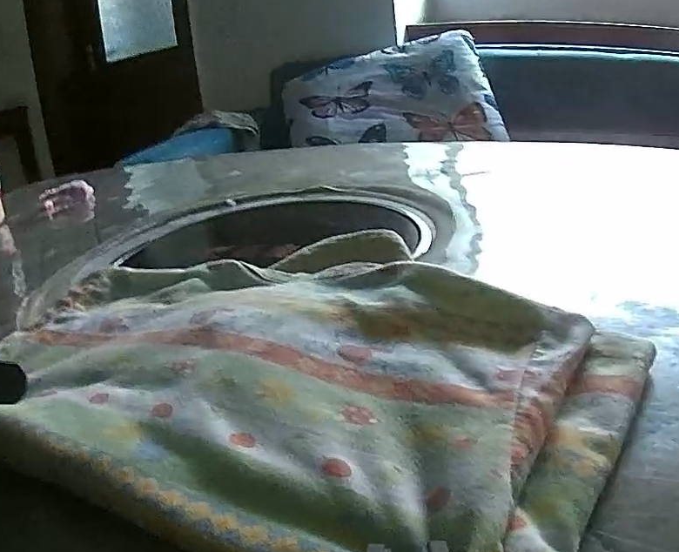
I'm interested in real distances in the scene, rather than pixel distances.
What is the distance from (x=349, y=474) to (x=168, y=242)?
36.6cm

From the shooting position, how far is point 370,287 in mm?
298

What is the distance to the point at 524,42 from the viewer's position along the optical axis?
2247 mm

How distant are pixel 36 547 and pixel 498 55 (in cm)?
195.8

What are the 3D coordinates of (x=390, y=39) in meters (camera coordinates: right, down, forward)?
(0.156, -0.820, 2.123)

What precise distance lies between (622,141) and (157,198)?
158.4 centimetres

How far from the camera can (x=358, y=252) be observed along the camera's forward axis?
0.365 meters

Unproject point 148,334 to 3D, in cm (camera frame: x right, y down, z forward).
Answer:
(-8.8, 2.5, 29.0)

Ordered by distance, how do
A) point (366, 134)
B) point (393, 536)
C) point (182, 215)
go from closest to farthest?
1. point (393, 536)
2. point (182, 215)
3. point (366, 134)

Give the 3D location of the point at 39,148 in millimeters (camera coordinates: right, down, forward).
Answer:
(-1394, -645, 2763)

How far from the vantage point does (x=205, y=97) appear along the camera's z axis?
7.861 ft

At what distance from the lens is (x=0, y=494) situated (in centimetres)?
22.7

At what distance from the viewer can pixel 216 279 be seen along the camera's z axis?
350mm

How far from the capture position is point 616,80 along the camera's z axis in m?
1.774

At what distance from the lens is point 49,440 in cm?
21.3

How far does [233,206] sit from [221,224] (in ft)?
0.169

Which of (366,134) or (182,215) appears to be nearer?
(182,215)

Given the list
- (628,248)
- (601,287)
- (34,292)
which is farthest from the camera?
(34,292)

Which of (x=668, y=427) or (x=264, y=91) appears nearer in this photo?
(x=668, y=427)

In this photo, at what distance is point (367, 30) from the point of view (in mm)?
2129

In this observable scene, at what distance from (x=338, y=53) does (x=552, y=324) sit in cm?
210.0

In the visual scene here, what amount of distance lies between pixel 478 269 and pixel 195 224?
0.277 m

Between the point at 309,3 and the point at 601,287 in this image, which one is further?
the point at 309,3
